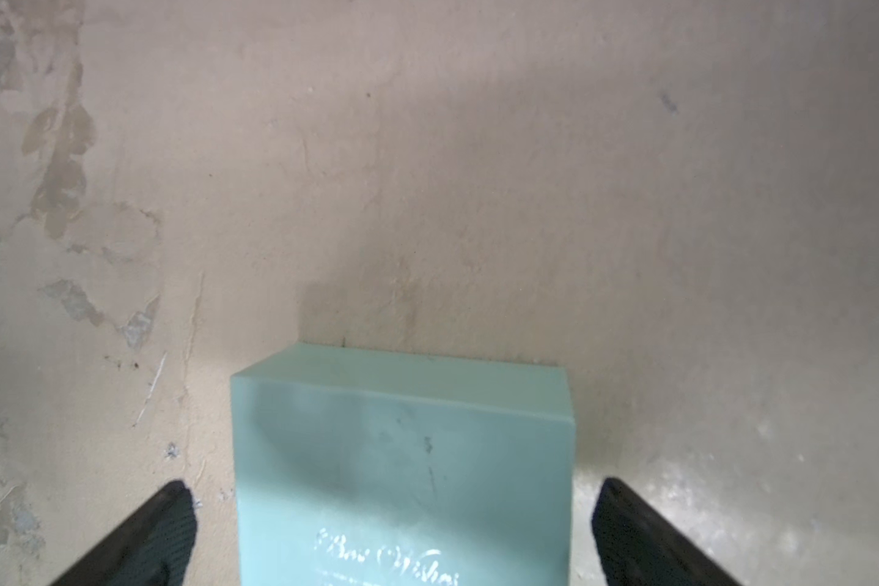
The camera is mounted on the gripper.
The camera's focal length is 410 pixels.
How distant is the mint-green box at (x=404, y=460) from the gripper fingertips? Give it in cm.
1.2 centimeters.
